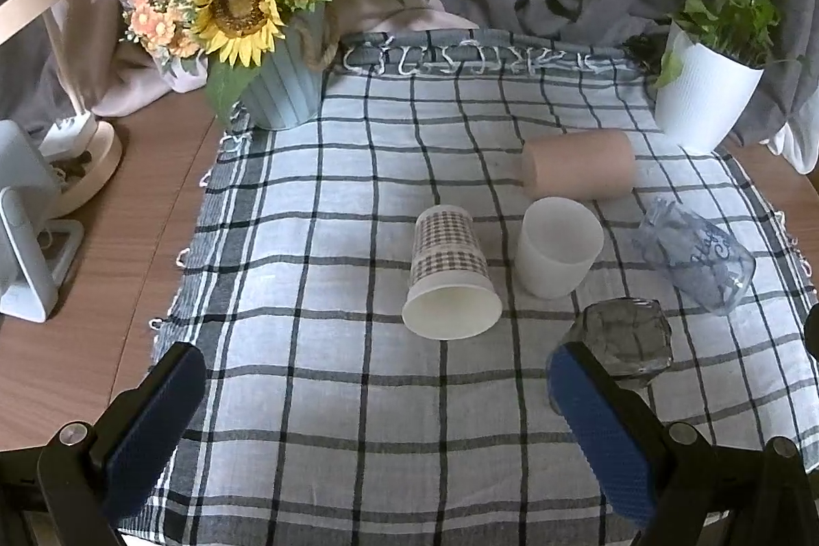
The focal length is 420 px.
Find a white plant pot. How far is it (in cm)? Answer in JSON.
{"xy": [702, 100], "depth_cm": 38.6}
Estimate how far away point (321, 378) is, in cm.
31.0
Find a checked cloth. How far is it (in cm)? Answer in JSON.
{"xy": [356, 419], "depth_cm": 28.7}
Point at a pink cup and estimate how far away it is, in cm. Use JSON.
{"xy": [580, 165], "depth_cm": 36.5}
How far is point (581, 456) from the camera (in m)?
0.25
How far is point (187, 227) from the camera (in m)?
0.42
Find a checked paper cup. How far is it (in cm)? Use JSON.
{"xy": [449, 271], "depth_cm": 28.7}
